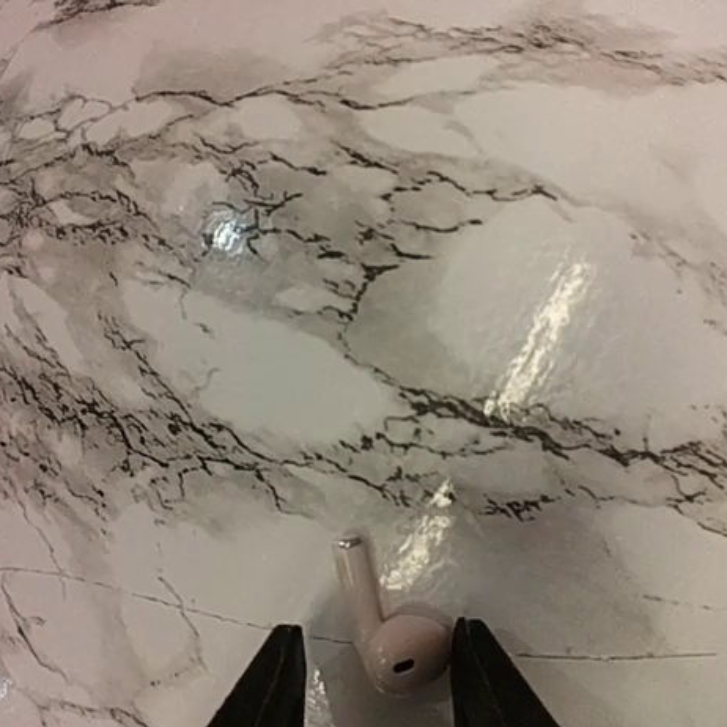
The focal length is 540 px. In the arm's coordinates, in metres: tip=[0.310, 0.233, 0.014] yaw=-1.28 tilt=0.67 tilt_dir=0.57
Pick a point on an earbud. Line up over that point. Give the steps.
Earbud: at (405, 649)
Where the gripper would land: (384, 645)
Error right in the picture ≈ 0.004 m
Error up in the picture ≈ -0.001 m
Picture right, in the arm's axes = (cos(yaw), sin(yaw)) = (cos(-1.28), sin(-1.28)) = (0.287, -0.958)
Picture up, in the arm's axes = (-sin(yaw), cos(yaw)) = (0.958, 0.287)
Move = error right × picture right + error up × picture up = 0.004 × (0.287, -0.958) + (-0.001) × (0.958, 0.287) = (0.000, -0.004) m
Target = tip + move = (0.310, 0.233) + (0.000, -0.004) = (0.310, 0.229) m
Length of the move = √(0.000² + (-0.004)²) = 0.004 m
Lined up before moving (within 0.02 m)? 0.004 < 0.02, so yes
